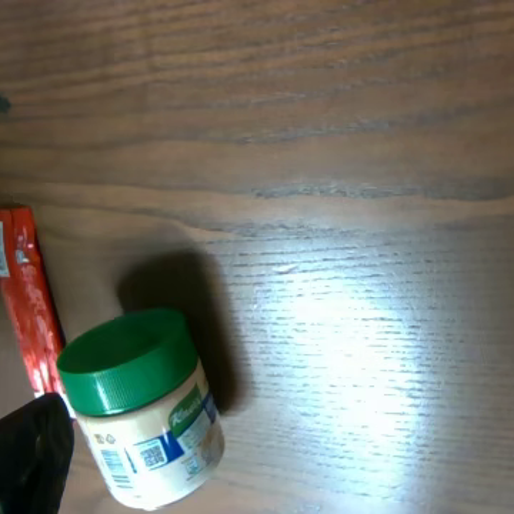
* **the green lid near (130, 359) lateral offset from jaws:** 0.074 m to the left
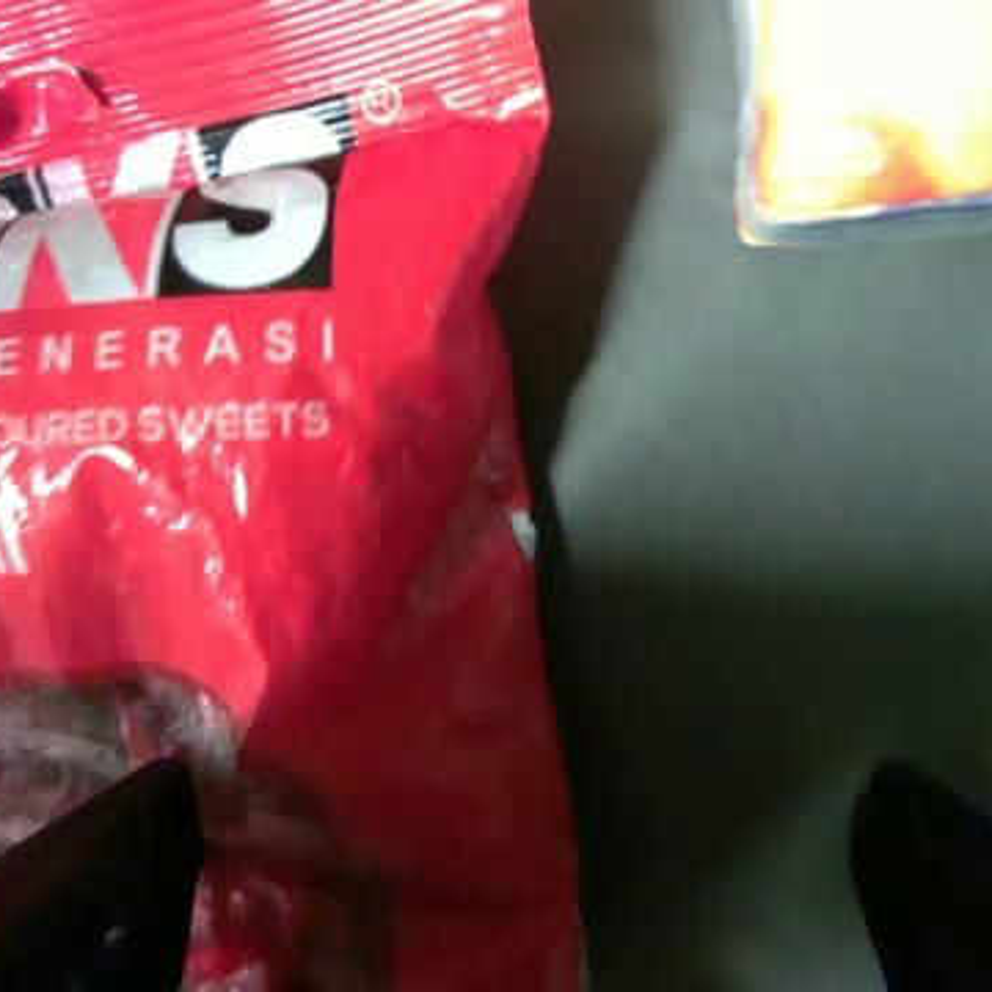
* **the red snack bag near (81, 478) lateral offset from jaws:** 0.039 m to the left
